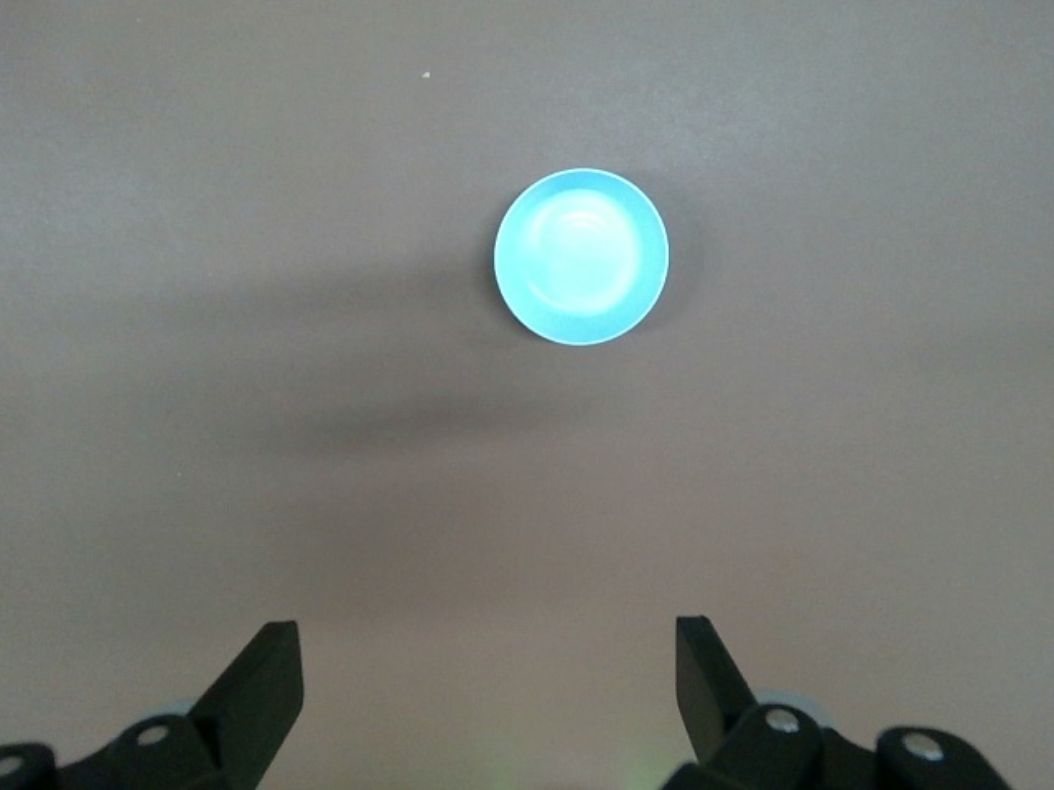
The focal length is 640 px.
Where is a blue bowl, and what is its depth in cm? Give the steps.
Pixel: (580, 247)
Edges: (581, 170), (581, 344)
Apparent span = 344 - 170 = 174 px
True span: about 12.3 cm
Depth = focal length * true span / apparent span = 640 * 12.3 / 174 = 45.2 cm
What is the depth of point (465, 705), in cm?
60.7
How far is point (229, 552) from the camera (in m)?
0.567
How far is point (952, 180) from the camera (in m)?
0.449
